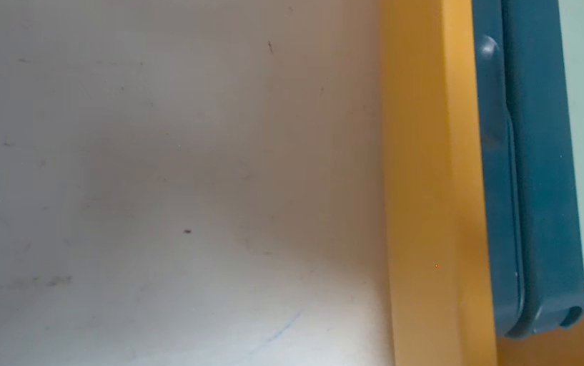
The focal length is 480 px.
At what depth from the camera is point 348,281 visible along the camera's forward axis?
16.5 cm

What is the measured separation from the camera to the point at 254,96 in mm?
162

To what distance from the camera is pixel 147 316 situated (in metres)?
0.150

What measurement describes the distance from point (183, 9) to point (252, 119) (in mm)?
36

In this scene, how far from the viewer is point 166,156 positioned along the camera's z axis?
0.154m

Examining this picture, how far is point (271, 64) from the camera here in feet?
0.539

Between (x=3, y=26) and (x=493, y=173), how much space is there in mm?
136

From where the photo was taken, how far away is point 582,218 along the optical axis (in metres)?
0.159

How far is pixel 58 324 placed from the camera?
145mm

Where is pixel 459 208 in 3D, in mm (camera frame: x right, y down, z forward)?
(35, 5, 97)

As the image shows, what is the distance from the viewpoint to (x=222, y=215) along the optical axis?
6.19 inches

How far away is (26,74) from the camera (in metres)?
0.148

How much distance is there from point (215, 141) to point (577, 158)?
0.127 m

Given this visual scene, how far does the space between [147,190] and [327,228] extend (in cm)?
5.3

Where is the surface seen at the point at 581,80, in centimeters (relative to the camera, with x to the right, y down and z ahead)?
(11.2, -3.7, 16.4)

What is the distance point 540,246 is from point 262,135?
0.096 meters

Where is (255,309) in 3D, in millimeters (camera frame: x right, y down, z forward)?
(-9, 35, 157)
